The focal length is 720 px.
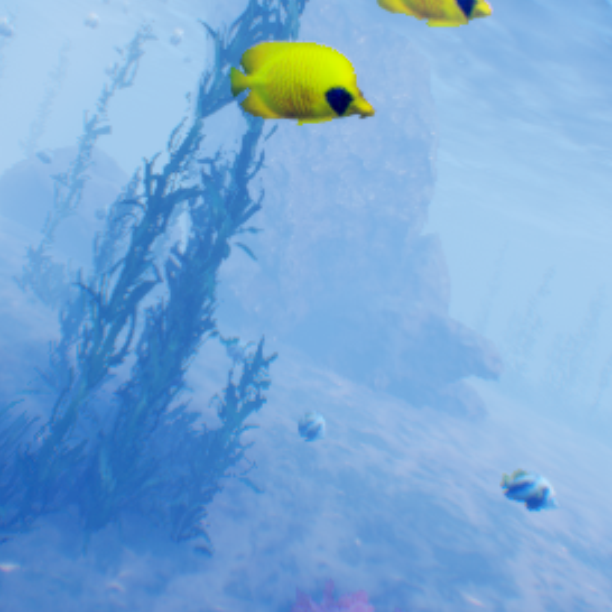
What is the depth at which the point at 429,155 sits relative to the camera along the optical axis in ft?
91.9

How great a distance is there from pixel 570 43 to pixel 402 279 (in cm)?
1092

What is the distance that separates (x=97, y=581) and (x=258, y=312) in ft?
51.0

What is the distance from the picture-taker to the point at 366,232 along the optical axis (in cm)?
2813

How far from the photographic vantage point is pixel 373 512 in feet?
47.9

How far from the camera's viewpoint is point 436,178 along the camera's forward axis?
210 feet

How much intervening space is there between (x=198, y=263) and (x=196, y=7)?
95.8 feet

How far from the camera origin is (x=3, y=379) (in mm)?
13403

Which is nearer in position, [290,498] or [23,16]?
[290,498]

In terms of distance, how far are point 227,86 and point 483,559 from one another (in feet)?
31.1

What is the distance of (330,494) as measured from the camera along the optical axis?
1472 cm

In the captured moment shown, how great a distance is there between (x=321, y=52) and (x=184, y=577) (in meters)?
10.0

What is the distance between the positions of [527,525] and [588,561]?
4.28 ft

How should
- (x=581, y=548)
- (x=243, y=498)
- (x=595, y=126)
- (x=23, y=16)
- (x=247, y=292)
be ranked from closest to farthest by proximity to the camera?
(x=243, y=498), (x=581, y=548), (x=247, y=292), (x=595, y=126), (x=23, y=16)

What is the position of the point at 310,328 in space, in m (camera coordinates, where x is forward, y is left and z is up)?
(27.85, -0.17, -0.58)

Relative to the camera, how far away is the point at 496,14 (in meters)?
21.6

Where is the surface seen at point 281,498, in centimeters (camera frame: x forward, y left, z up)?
(1398, 45, -328)

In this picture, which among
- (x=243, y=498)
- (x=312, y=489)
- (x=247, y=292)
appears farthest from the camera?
(x=247, y=292)

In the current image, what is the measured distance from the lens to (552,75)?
83.0ft

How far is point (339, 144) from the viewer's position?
86.6 ft

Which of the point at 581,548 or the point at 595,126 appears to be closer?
the point at 581,548

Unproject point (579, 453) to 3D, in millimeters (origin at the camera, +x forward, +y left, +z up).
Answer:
(30124, -10694, -5381)

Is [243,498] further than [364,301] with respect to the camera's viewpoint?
No
